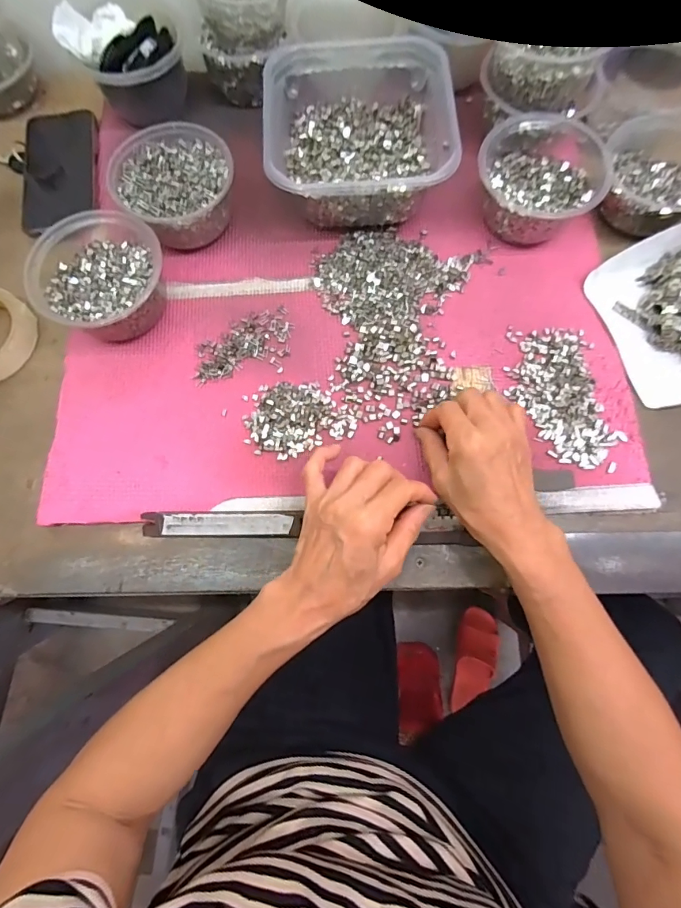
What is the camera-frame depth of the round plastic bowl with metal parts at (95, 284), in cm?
41.0
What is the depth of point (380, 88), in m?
0.400
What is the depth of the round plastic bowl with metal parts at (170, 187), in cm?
43.8
